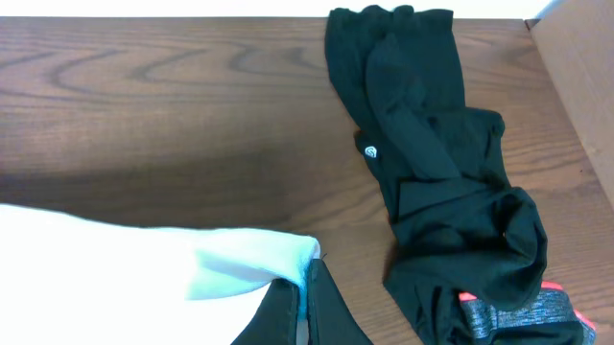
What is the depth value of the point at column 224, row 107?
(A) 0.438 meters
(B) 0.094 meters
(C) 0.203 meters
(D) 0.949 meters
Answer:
(A) 0.438 meters
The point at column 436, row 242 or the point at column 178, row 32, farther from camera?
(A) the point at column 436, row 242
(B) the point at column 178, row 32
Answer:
(B) the point at column 178, row 32
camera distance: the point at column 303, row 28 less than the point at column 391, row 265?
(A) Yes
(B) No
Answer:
(B) No
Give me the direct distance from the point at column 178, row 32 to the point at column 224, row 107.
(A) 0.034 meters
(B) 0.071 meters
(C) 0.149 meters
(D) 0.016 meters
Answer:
(C) 0.149 meters
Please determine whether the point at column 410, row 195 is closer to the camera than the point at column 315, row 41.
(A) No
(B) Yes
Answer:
(B) Yes
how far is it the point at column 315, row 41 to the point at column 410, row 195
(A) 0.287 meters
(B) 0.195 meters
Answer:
(A) 0.287 meters
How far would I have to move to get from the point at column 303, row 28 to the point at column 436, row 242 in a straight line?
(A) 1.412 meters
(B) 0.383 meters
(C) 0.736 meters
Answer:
(B) 0.383 meters
